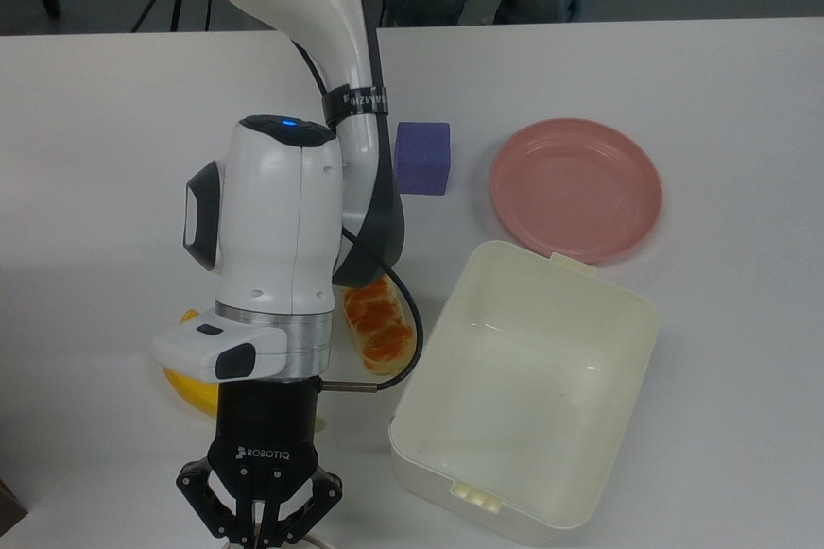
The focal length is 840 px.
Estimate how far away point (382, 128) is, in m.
0.698
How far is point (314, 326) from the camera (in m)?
0.596
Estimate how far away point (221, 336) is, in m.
0.569
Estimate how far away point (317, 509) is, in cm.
64.8
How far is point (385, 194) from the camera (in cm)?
68.7
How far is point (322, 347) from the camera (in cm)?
60.9
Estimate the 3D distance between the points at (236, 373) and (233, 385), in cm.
4.1
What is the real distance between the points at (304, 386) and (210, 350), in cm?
9.2
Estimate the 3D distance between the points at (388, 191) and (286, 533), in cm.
28.5
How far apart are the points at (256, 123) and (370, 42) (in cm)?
17.2
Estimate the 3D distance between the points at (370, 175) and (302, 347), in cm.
17.6
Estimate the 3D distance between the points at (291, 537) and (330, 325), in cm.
17.0
